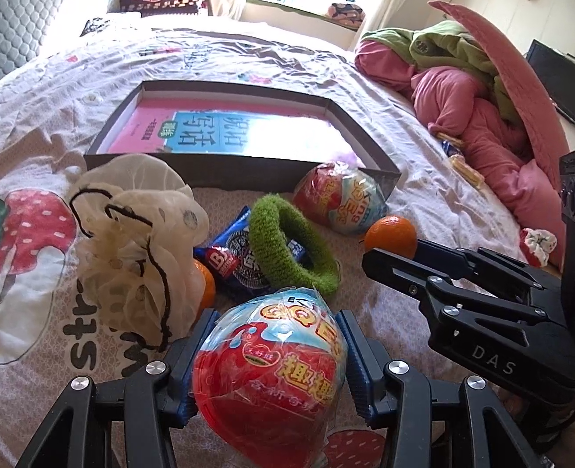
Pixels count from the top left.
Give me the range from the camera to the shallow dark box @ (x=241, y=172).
approx. 22.0 centimeters
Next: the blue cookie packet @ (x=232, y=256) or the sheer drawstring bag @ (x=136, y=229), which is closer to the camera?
the sheer drawstring bag
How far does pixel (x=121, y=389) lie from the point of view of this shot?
approx. 6.1 centimeters
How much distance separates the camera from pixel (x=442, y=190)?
approx. 37.1 centimeters
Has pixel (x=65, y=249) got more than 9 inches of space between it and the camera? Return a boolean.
false
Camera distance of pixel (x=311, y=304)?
approx. 9.5 centimeters
